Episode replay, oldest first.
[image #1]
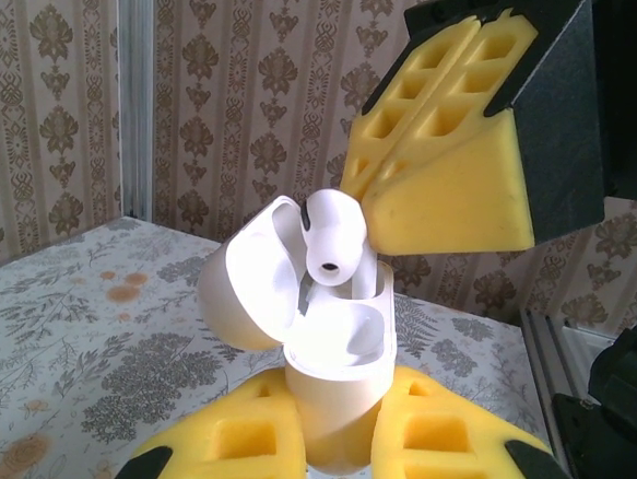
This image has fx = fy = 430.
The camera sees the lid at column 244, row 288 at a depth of seven centimetres.
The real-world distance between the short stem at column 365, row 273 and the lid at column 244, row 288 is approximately four centimetres.
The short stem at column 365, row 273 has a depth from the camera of ten centimetres.
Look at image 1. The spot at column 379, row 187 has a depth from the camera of ten centimetres.
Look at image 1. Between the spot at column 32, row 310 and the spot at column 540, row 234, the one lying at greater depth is the spot at column 32, row 310.
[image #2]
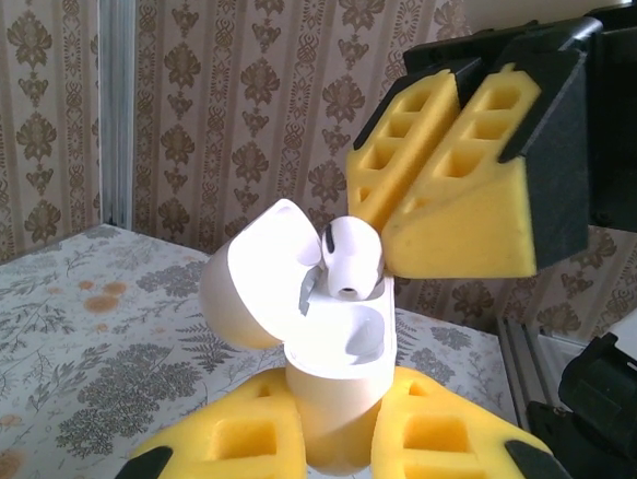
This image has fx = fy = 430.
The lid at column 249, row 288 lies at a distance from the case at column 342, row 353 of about two centimetres.
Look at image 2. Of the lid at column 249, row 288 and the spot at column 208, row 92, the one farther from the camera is the spot at column 208, row 92.
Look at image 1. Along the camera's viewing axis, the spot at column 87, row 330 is forty-nine centimetres out.
